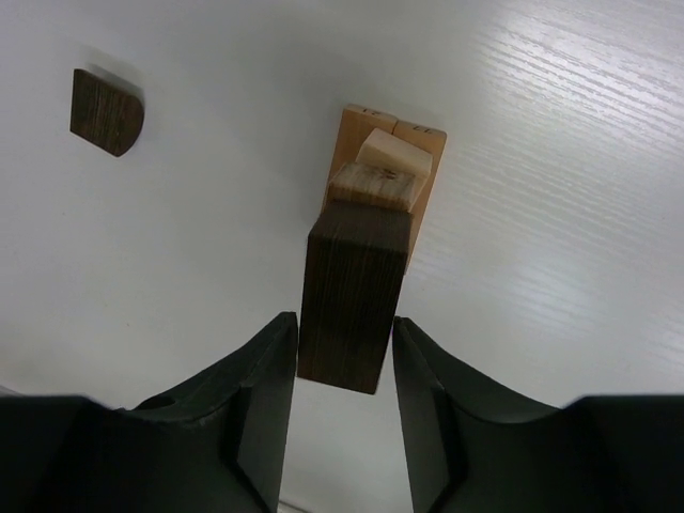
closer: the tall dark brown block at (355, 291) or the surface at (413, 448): The surface at (413, 448).
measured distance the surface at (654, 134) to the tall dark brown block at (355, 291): 15.2 cm.
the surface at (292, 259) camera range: 25.1 cm.
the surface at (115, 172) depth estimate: 24.7 cm.
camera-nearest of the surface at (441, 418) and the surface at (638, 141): The surface at (441, 418).
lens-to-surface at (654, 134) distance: 17.8 cm.
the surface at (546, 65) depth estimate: 17.5 cm.
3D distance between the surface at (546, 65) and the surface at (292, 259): 16.1 cm.
